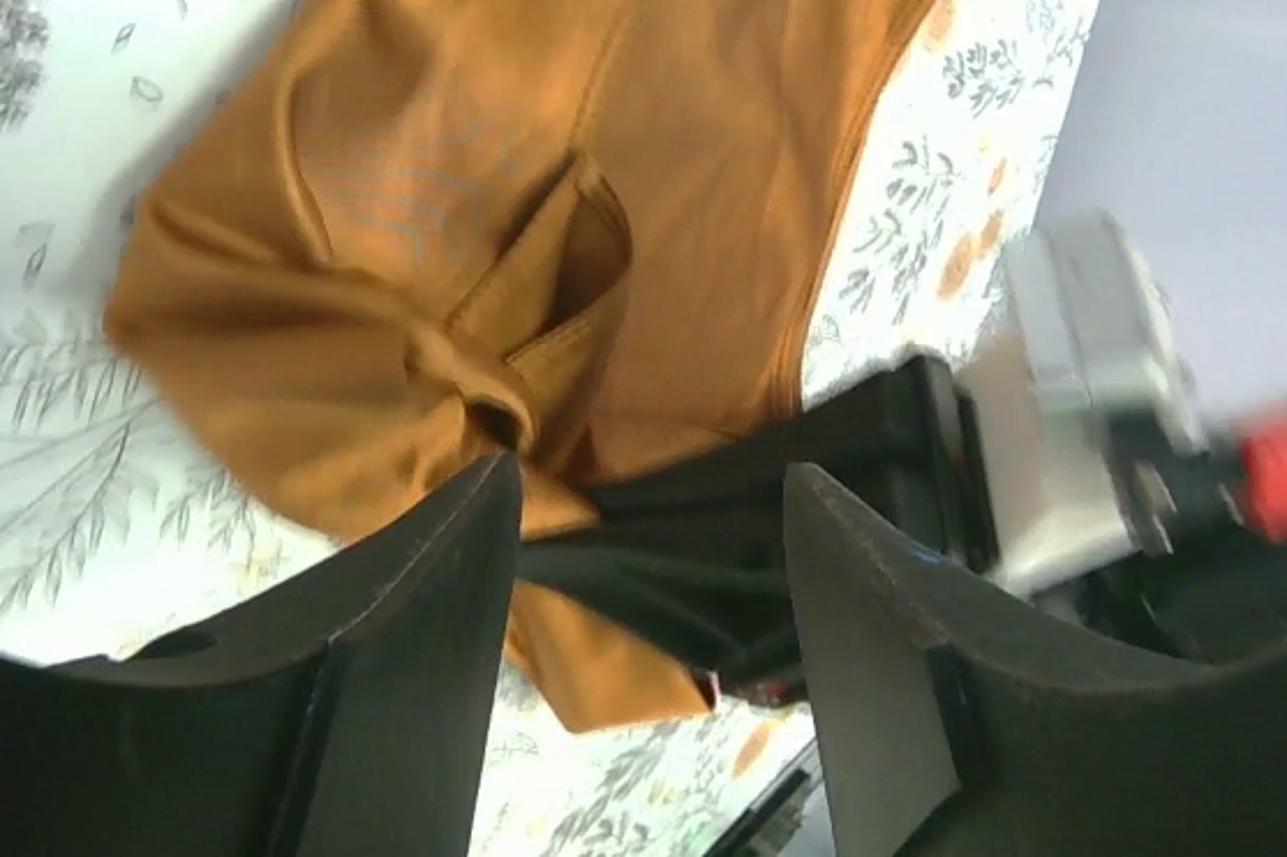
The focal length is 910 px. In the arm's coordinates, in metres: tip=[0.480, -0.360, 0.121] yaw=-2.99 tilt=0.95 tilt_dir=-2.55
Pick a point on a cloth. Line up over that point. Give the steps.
Cloth: pixel (518, 199)
Going straight down, the gripper lands at: (384, 349)
Gap right in the picture ≈ 0.057 m
Gap up in the picture ≈ 0.013 m
Picture right, in the arm's axes = (cos(yaw), sin(yaw)) = (cos(-2.99), sin(-2.99)) = (-0.989, -0.151)
Picture up, in the arm's axes = (-sin(yaw), cos(yaw)) = (0.151, -0.989)
Move = gap right × picture right + gap up × picture up = 0.057 × (-0.989, -0.151) + 0.013 × (0.151, -0.989) = (-0.054, -0.021) m
Target = tip + move = (0.480, -0.360) + (-0.054, -0.021) = (0.426, -0.381) m
Length of the move = √((-0.054)² + (-0.021)²) = 0.058 m
Lined up before the move (within 0.02 m)? 0.058 ≥ 0.02, so no
